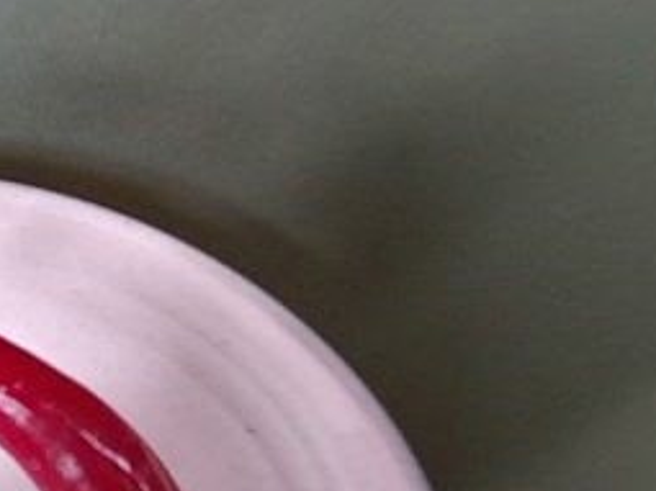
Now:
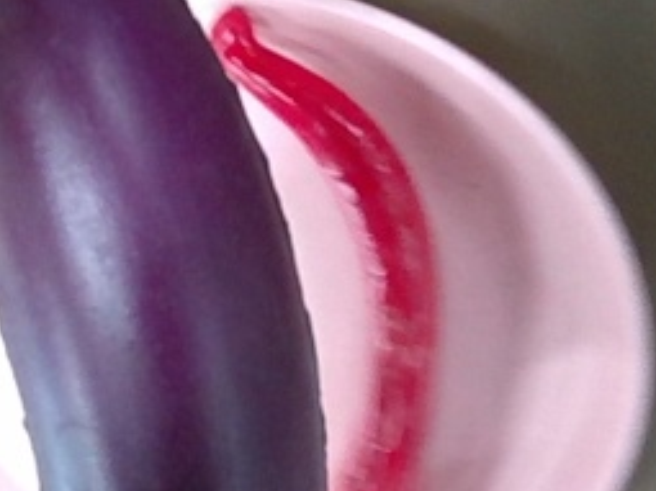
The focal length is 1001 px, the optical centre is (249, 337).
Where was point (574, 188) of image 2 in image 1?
[376, 443]
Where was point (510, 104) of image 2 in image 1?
[302, 343]
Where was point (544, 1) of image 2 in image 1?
[332, 225]
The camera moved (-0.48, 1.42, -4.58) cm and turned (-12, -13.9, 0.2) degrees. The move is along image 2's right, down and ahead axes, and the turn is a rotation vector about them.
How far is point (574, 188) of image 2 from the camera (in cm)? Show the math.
Match in image 1: (376, 443)
Lens distortion: small
With the camera's turn undone = (376, 443) rotated by (12, 13.9, -0.2) degrees = (637, 231)
Disparity in x = 637 - 574 = 63 px
Pixels from centre = 637 - 249 = 388 px
Depth = (focal length * move right - pixels from centre * move ahead) / disparity = (1001 * (-0.48) - 388 * (-4.58)) / 63 = (-480.48 - (-1777.04)) / 63 = 1296.56 / 63 = 20.6 cm
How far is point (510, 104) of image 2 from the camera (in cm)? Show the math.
Match in image 1: (302, 343)
Lens distortion: small
With the camera's turn undone = (302, 343) rotated by (12, 13.9, -0.2) degrees = (558, 124)
Disparity in x = 558 - 510 = 48 px
Pixels from centre = 558 - 249 = 309 px
Depth = (focal length * move right - pixels from centre * move ahead) / disparity = (1001 * (-0.48) - 309 * (-4.58)) / 48 = (-480.48 - (-1415.22)) / 48 = 934.74 / 48 = 19.5 cm
